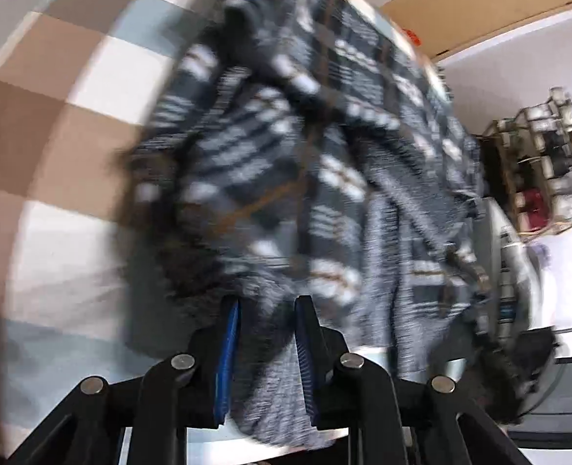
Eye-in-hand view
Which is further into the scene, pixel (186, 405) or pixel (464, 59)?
In this photo, of pixel (186, 405) and pixel (464, 59), the more distant one is pixel (464, 59).
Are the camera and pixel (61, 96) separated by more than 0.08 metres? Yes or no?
Yes.
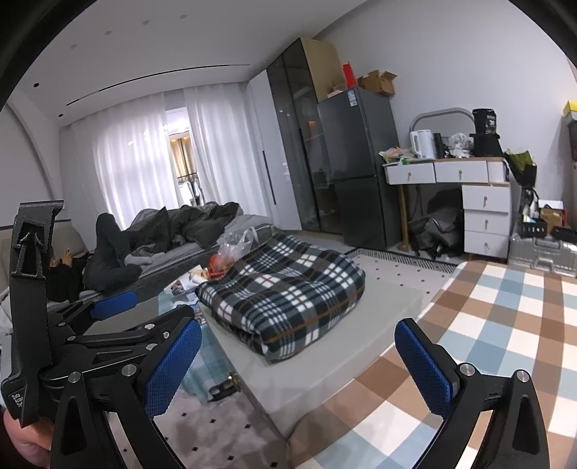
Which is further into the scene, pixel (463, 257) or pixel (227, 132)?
In this photo, of pixel (463, 257) and pixel (227, 132), the more distant one is pixel (227, 132).
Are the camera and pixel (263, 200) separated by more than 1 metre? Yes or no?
Yes.
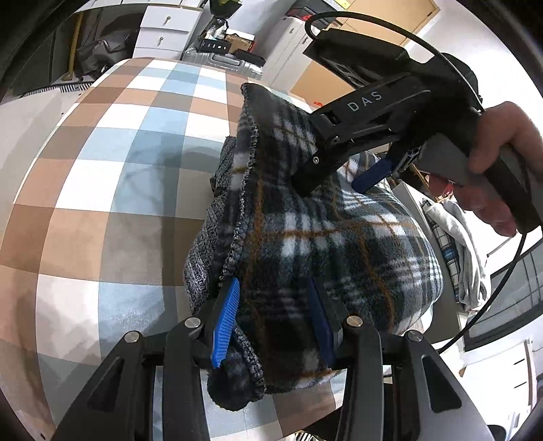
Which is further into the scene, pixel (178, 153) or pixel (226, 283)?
In this photo, of pixel (178, 153) and pixel (226, 283), the more distant one is pixel (178, 153).
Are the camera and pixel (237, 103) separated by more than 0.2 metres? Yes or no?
Yes.
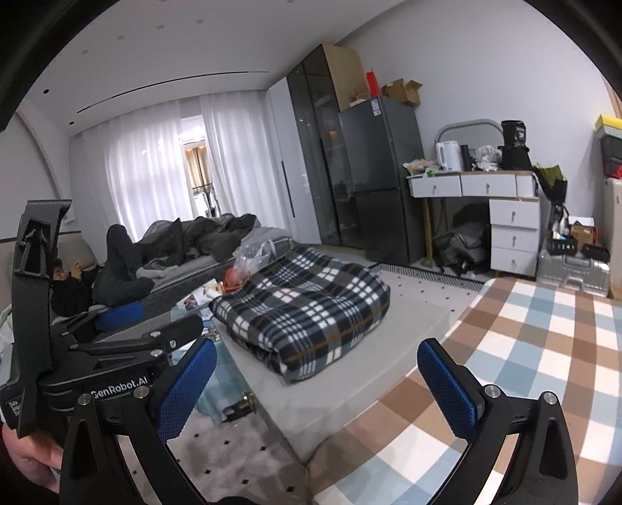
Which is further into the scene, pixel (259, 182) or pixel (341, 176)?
In this photo, of pixel (259, 182) and pixel (341, 176), the more distant one is pixel (259, 182).
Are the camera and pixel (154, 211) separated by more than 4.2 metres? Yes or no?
No.
